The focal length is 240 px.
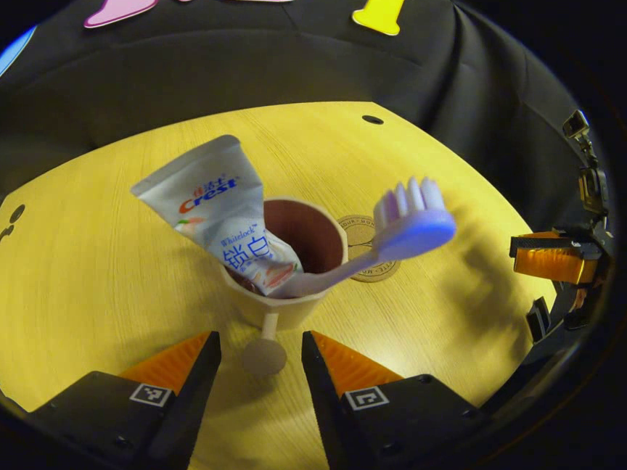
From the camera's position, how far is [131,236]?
0.684ft

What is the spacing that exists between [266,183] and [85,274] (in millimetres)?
266

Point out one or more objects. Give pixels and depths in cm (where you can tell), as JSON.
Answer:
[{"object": "round coaster", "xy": [364, 231], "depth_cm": 27.1}, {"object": "leaning white toothpaste", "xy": [223, 215]}, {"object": "beige cup", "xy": [281, 304], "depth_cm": 11.3}]

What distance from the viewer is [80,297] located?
14.6cm

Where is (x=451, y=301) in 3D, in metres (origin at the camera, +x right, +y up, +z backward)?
(0.171, -0.087, -0.234)

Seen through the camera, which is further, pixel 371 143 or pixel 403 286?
pixel 371 143

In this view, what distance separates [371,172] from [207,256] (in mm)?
275

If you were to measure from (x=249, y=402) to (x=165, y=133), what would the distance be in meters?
0.49

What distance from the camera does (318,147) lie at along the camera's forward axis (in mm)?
364

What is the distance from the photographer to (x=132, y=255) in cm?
19.5

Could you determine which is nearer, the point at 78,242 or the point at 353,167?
the point at 78,242

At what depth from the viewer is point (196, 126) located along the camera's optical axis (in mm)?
361

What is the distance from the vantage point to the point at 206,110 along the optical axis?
0.37 meters

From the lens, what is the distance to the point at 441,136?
685 mm

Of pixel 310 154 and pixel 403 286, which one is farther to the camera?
pixel 310 154

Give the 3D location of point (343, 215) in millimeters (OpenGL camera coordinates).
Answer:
(37, 26, -281)

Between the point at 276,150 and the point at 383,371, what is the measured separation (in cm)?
35.0

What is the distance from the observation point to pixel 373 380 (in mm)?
86
